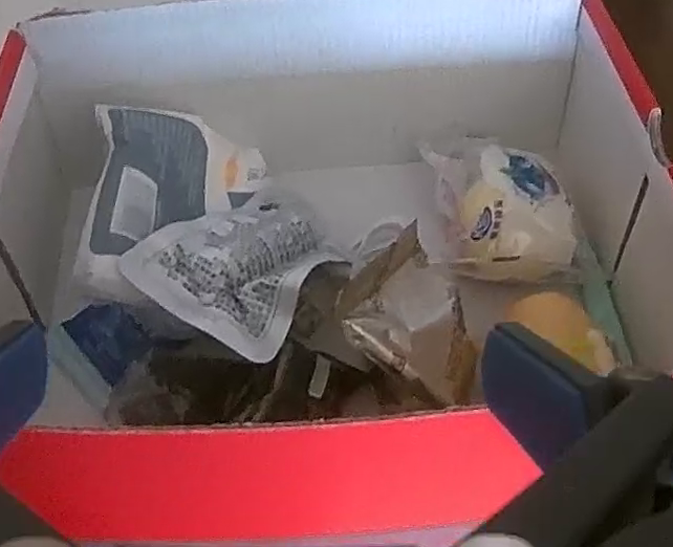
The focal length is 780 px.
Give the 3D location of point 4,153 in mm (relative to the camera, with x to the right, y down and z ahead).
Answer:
(-141, -48, 308)

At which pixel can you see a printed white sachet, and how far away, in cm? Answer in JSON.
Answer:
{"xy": [234, 274], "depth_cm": 30.4}

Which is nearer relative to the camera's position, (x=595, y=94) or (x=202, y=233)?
(x=202, y=233)

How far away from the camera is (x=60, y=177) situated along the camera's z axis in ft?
1.284

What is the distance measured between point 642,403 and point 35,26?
0.331 metres

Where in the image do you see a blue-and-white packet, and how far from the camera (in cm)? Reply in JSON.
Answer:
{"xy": [150, 190], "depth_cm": 32.2}

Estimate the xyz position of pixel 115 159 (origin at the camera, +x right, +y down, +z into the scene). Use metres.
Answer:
(-0.094, -0.047, 0.321)

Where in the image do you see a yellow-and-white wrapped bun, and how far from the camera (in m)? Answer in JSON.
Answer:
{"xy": [506, 221], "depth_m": 0.332}

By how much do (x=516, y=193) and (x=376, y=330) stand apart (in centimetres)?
9.9

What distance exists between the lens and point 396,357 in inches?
11.28

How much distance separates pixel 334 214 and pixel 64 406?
165 millimetres

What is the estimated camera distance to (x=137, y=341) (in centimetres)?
31.8

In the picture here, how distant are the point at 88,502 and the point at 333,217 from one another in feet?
0.658

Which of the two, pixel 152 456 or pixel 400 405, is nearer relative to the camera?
pixel 152 456

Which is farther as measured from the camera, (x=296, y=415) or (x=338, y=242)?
(x=338, y=242)

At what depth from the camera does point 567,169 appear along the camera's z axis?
402 mm

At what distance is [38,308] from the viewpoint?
1.133 feet

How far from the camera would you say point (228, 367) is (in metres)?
0.301

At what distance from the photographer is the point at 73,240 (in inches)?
15.40

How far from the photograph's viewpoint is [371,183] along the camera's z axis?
414mm

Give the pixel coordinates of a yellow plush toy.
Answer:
(559, 321)
